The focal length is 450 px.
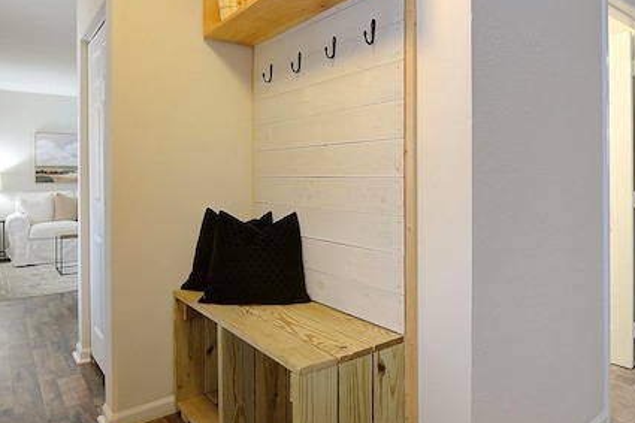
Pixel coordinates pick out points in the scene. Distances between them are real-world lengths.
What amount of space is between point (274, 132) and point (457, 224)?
4.10ft

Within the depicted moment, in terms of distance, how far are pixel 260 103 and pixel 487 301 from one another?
1.59m

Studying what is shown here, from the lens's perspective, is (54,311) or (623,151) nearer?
(623,151)

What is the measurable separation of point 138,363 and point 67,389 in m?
0.73

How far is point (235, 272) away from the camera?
201 cm

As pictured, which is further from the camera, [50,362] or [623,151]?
[50,362]

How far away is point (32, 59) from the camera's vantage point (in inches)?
196

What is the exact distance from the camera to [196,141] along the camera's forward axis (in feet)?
7.61

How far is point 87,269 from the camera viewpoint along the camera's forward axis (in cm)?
306

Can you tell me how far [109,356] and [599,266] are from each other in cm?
222

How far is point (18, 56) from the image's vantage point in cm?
486

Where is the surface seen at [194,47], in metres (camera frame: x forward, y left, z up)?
(2.29, 0.60, 0.82)

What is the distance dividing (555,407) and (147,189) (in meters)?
1.97

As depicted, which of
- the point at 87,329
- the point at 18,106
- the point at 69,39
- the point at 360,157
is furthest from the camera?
the point at 18,106

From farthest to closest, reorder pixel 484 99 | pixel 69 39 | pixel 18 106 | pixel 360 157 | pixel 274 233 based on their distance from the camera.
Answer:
pixel 18 106
pixel 69 39
pixel 274 233
pixel 360 157
pixel 484 99

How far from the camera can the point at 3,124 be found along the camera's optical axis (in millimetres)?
6892

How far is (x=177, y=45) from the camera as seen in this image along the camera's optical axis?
2.24m

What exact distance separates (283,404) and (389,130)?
4.17ft

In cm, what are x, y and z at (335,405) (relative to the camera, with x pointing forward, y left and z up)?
(143, -6, -60)

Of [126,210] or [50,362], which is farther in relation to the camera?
[50,362]

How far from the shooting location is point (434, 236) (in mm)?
1411

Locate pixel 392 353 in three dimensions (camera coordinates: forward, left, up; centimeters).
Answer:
(153, -26, -48)

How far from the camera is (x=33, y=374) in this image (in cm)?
294
